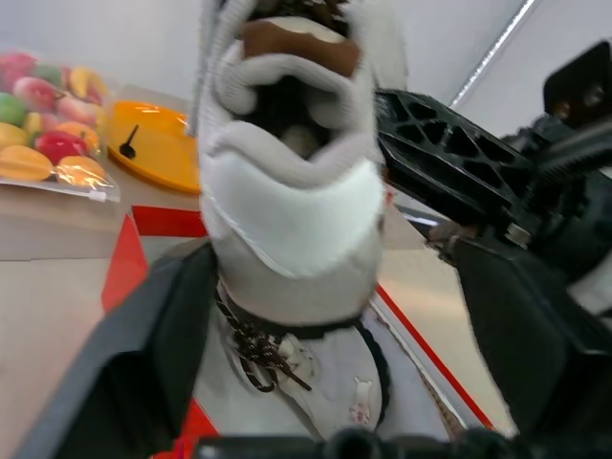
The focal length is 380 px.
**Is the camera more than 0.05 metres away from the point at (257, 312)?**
yep

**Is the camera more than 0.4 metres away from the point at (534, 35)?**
yep

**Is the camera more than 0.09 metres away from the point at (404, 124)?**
yep

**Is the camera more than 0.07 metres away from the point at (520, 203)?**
yep

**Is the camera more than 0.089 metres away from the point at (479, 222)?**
yep

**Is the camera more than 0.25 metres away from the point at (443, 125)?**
nope

